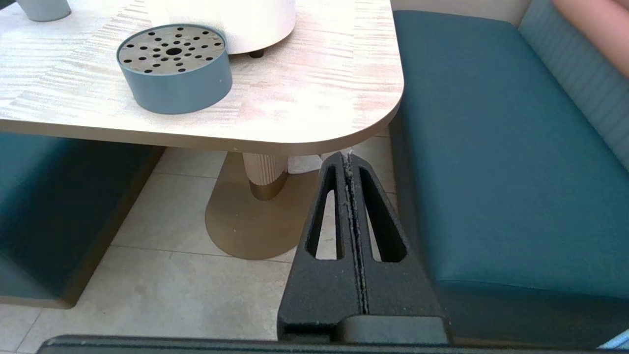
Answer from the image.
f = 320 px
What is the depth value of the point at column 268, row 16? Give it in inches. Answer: 16.2 inches
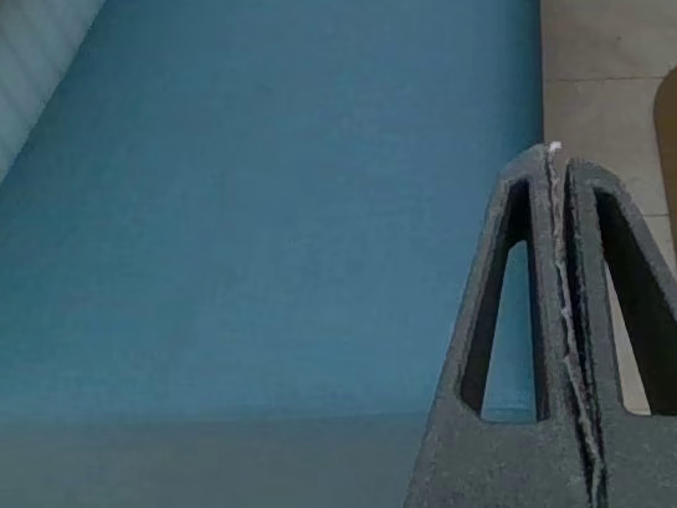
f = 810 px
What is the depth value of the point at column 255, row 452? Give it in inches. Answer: 25.2 inches
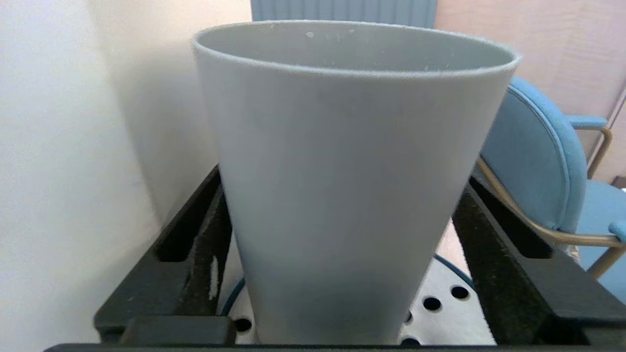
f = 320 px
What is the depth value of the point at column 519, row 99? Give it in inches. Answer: 22.8 inches
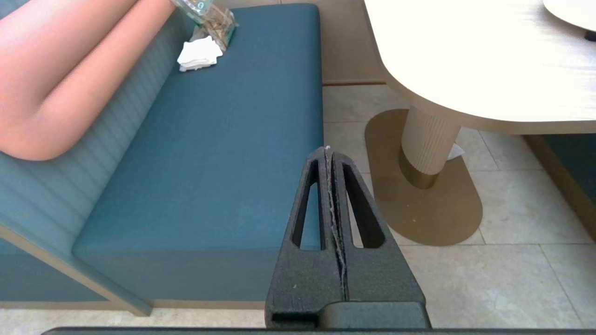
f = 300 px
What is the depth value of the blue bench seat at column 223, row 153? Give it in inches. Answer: 28.6 inches
